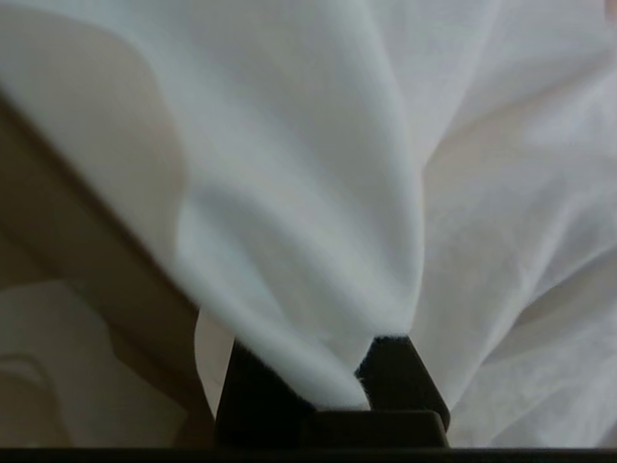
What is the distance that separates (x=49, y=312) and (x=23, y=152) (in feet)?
0.745

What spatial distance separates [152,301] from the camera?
50.1cm

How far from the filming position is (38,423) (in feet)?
1.521

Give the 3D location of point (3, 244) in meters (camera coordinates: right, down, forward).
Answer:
(-0.365, 0.016, 0.469)

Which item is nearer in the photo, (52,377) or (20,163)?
(20,163)

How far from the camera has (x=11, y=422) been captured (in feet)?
1.449

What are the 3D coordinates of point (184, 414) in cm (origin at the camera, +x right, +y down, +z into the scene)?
(-19.4, 28.5, 63.2)

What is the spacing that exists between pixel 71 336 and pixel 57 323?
2.4 cm

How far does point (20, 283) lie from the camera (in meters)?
0.477

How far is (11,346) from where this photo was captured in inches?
17.94

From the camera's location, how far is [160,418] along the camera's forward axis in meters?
0.597

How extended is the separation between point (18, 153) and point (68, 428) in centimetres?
34.1

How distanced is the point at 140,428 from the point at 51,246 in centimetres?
28.8

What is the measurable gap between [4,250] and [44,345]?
126mm

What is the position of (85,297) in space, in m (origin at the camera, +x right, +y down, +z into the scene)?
(-0.298, 0.088, 0.533)

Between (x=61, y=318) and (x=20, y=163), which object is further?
(x=61, y=318)

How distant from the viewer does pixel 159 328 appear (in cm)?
54.6

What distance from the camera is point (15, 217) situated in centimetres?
44.5

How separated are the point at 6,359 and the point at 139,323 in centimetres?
15.6

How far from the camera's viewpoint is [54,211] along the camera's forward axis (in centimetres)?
41.7
